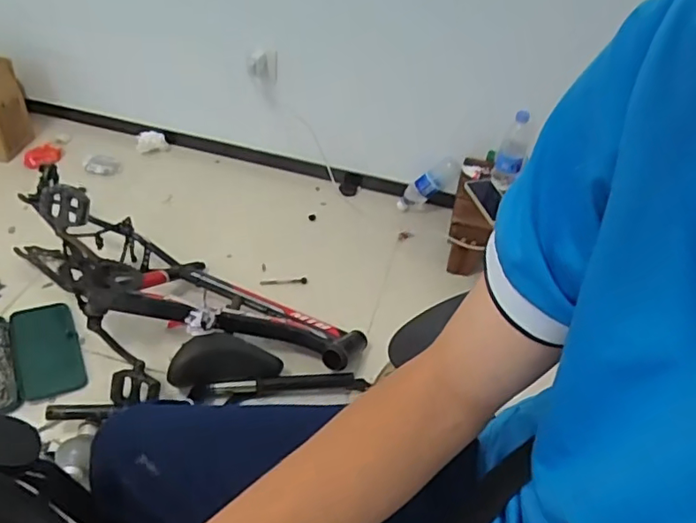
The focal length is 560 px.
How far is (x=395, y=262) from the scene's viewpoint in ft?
4.953

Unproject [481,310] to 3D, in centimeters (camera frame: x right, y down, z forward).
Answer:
(8.5, 3.1, 35.6)

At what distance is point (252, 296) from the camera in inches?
52.12

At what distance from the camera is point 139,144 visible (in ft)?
5.631

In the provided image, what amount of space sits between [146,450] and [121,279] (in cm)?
72.0

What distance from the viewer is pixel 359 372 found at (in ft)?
3.922

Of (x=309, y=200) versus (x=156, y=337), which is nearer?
(x=156, y=337)

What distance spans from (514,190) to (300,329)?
0.931 meters

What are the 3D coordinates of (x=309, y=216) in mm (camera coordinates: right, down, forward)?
(-108, -128, 1582)

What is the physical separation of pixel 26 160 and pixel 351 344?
1.137m

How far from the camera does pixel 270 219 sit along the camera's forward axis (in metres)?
1.545

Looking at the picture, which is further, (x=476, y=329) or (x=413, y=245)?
(x=413, y=245)

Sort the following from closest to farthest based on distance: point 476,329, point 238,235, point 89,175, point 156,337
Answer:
point 476,329, point 156,337, point 238,235, point 89,175

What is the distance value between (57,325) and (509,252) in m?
1.171

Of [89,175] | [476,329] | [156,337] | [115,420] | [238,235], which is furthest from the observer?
[89,175]

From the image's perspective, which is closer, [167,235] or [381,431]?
[381,431]

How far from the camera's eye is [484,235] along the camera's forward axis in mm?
1367

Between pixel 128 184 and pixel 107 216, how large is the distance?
138 millimetres

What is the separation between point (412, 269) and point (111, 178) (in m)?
0.889

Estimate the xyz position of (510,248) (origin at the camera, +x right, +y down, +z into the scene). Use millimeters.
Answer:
(96, -8, 330)

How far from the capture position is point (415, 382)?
0.376m

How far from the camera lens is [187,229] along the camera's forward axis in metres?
1.513

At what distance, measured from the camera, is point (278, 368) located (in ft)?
3.883
